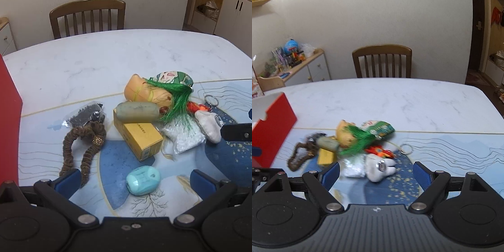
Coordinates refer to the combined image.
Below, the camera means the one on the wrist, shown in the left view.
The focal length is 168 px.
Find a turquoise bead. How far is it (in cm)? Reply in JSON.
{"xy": [143, 180], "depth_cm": 17.0}
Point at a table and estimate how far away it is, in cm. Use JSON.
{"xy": [100, 54], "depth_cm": 35.1}
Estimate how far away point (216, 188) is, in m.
0.093
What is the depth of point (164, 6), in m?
0.958
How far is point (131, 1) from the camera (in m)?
0.875
